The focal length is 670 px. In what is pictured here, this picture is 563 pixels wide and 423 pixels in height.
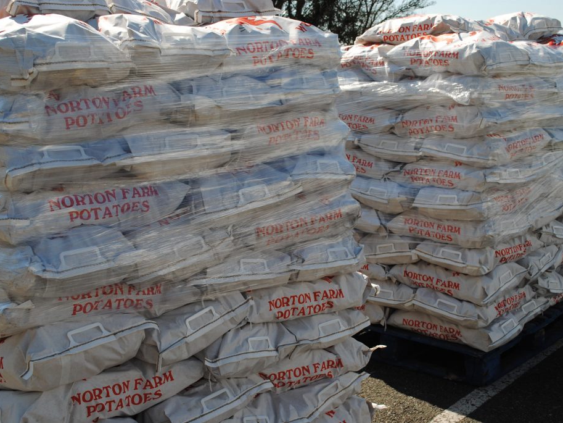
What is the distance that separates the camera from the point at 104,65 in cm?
236

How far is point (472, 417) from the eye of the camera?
4010 millimetres

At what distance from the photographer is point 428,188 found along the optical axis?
456 cm

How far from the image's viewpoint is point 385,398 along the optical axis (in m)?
4.27

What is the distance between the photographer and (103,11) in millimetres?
2776

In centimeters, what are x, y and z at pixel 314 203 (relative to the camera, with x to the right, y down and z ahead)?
(16, -4, 322)

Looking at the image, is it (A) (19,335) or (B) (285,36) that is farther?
(B) (285,36)

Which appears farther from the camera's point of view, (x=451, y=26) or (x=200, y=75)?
(x=451, y=26)

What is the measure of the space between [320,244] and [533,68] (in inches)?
95.5

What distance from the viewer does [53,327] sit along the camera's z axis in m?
2.36

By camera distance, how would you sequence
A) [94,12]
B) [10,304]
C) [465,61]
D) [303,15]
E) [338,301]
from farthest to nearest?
[303,15], [465,61], [338,301], [94,12], [10,304]

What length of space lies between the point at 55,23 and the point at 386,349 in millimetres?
3373

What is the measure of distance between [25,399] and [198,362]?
68 centimetres

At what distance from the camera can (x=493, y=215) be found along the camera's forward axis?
14.5ft

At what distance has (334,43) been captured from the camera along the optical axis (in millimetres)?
3353

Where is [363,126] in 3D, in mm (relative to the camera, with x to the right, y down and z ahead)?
(588, -606, 4789)

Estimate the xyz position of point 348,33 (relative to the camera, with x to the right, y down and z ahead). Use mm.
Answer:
(1811, -4806, 18004)

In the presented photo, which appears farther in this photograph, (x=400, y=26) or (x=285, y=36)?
(x=400, y=26)

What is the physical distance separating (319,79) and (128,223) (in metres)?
1.29

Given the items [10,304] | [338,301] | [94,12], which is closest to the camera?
[10,304]

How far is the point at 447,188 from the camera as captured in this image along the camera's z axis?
14.8ft

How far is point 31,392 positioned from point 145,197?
0.81m

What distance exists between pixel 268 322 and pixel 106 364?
814 millimetres
